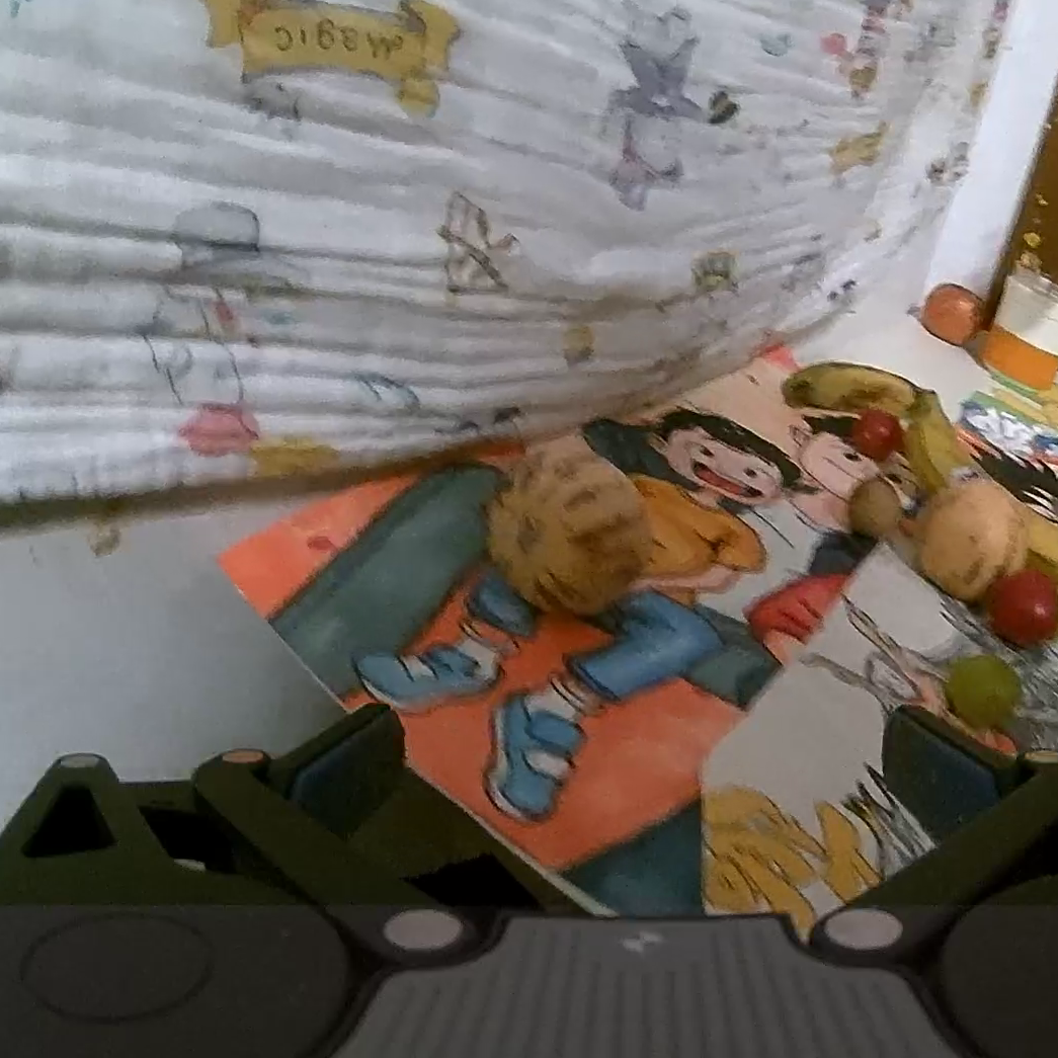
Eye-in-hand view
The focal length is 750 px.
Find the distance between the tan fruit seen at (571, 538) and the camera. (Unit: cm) 21.5
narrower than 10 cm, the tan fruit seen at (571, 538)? yes
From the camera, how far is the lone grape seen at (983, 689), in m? 0.239
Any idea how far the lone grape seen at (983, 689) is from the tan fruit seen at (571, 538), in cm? 15.1
